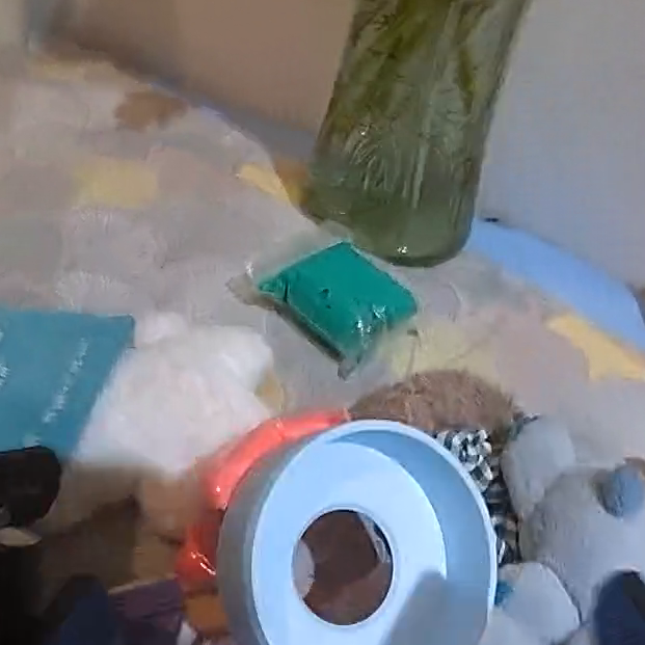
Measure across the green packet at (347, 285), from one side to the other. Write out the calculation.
Real size ~ 4.2 cm
Edges: (304, 333), (371, 260)
Size in the image = sqrt((371 - 304)**2 + (333 - 260)**2) = 99 px
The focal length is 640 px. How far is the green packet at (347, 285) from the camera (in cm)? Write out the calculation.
Depth = focal length * real size / size in the image = 640 * 4.2 / 99 = 27.2 cm
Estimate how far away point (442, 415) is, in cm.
21.4
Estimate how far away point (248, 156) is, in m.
0.351
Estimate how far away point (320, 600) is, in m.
0.151
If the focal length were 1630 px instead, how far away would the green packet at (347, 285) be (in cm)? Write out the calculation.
Depth = focal length * real size / size in the image = 1630 * 4.2 / 99 = 69.2 cm
